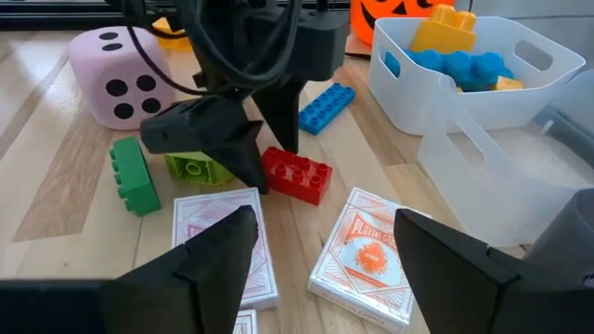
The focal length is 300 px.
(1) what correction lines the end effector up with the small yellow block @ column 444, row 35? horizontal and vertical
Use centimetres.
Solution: Aiming the tool tip at the small yellow block @ column 444, row 35 without moving forward requires 16.2 cm right and 7.8 cm up.
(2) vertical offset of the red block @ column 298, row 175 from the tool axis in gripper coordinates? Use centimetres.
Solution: The up/down offset of the red block @ column 298, row 175 from the tool axis, in the tool frame, is 3.9 cm down.
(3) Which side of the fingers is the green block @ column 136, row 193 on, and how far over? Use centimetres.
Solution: The sideways correction needed to align the end effector with the green block @ column 136, row 193 is 13.2 cm left.
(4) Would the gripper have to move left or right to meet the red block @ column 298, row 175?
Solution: From the hand's current position, the red block @ column 298, row 175 is to the left.
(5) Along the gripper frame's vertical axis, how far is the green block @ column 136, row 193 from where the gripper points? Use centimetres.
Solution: For the arm to point straight at the green block @ column 136, row 193, its up/down shift in gripper coordinates is 4.2 cm down.
